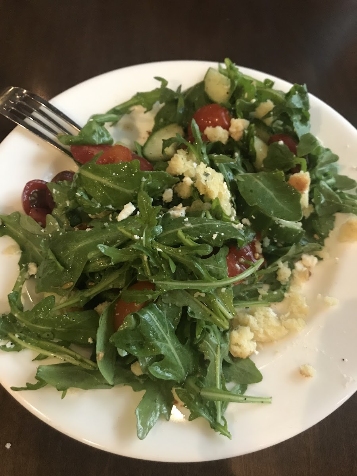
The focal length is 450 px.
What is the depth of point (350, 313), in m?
0.267
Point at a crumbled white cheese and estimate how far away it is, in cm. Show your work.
Location: (242, 342)
Edge pixels: (240, 325), (243, 357)
Apparent span = √((243 - 240)² + (357 - 325)²) = 32 px
Physical span ≈ 1.8 cm
Depth = focal length · physical span / apparent span = 450 · 1.8 / 32 = 25.3 cm
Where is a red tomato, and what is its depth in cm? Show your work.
Location: (130, 306)
Edge pixels: (114, 325), (148, 281)
Apparent span = √((148 - 114)² + (325 - 281)²) = 56 px
Physical span ≈ 3.2 cm
Depth = focal length · physical span / apparent span = 450 · 3.2 / 56 = 25.7 cm
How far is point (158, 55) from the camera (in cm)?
40.3
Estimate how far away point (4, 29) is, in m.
0.414
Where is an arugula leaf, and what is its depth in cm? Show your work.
Location: (121, 182)
Edge pixels: (77, 181), (176, 182)
Apparent span = √((176 - 77)² + (182 - 181)²) = 99 px
Physical span ≈ 5.8 cm
Depth = focal length · physical span / apparent span = 450 · 5.8 / 99 = 26.4 cm
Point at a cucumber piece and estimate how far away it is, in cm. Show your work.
Location: (157, 142)
Edge pixels: (146, 158), (178, 124)
Apparent span = √((178 - 146)² + (158 - 124)²) = 47 px
Physical span ≈ 3.2 cm
Depth = focal length · physical span / apparent span = 450 · 3.2 / 47 = 30.6 cm
